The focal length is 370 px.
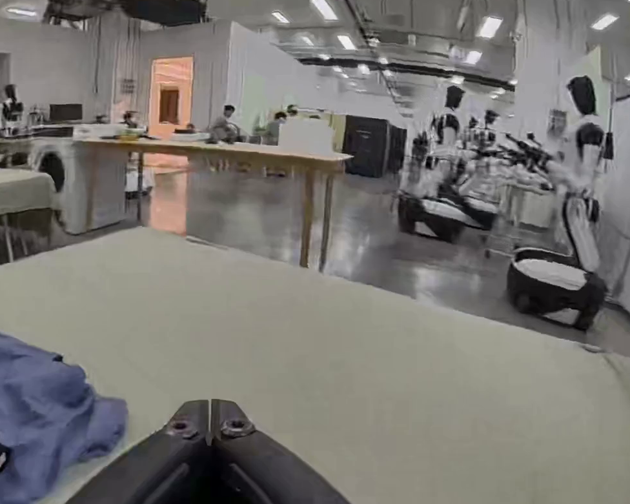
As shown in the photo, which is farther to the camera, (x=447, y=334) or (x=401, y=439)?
(x=447, y=334)

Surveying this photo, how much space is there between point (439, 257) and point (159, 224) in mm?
2450

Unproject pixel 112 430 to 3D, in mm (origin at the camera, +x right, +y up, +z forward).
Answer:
(-242, -231, 377)

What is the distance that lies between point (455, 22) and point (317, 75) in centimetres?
348.4

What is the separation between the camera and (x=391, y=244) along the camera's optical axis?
3.324 metres

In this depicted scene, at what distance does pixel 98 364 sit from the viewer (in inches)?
19.80

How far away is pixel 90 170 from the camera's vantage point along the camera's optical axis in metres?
2.215

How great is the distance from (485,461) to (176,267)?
85.4cm

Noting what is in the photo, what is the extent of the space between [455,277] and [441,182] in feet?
4.468

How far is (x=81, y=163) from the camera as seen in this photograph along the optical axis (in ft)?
7.061

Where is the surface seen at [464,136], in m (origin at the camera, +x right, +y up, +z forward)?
(1.567, 1.128, 3.492)

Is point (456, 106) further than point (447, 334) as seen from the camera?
Yes

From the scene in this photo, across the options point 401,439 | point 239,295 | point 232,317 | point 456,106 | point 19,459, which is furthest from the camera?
point 456,106

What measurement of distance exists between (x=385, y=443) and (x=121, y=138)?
2343mm

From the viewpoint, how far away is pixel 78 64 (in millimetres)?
5833

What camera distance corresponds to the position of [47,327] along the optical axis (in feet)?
1.833

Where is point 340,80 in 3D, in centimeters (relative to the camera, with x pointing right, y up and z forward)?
(70.8, 365.4, 744.1)

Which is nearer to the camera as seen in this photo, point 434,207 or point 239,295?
point 239,295

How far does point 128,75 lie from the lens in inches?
256.40

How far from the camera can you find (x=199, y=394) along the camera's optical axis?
0.502 meters

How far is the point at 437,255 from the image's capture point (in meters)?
3.171

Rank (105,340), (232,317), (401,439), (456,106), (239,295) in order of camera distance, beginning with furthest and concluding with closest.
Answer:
1. (456,106)
2. (239,295)
3. (232,317)
4. (105,340)
5. (401,439)

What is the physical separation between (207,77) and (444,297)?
6223 mm
